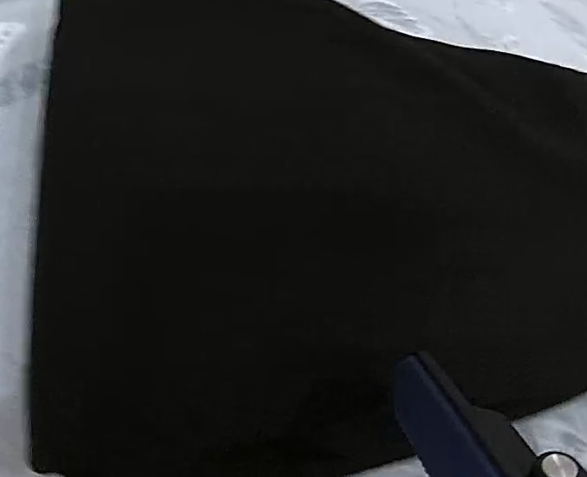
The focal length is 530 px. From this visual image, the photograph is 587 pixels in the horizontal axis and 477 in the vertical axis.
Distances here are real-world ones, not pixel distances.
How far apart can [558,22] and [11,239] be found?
57.1cm

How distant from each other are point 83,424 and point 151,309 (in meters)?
0.042

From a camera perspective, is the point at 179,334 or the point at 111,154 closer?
the point at 179,334

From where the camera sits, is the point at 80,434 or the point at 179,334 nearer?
the point at 80,434

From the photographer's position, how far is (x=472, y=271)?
21.1cm

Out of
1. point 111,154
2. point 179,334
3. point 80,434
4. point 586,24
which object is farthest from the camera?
point 586,24

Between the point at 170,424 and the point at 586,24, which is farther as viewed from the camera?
the point at 586,24

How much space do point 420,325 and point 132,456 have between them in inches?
4.28

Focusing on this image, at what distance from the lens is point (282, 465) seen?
0.156 metres

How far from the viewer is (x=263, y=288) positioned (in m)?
0.175

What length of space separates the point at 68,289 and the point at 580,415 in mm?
227

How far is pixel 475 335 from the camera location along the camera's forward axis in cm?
19.9

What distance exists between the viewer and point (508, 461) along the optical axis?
0.082m

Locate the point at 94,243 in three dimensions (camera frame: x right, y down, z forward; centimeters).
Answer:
(-6.4, 0.2, 16.5)

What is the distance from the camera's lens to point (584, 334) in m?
0.225

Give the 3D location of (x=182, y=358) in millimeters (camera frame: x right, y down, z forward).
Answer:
(-32, 36, 156)

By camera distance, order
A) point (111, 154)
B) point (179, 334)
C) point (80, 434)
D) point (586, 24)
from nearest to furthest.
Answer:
point (80, 434)
point (179, 334)
point (111, 154)
point (586, 24)

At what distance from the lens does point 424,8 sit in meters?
0.399

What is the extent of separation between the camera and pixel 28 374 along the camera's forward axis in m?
0.153

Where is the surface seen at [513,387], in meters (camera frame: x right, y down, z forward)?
(0.091, 0.060, 0.199)

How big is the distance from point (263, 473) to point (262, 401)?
23 millimetres

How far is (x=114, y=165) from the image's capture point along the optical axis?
179 millimetres

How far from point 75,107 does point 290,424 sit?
13.8 centimetres
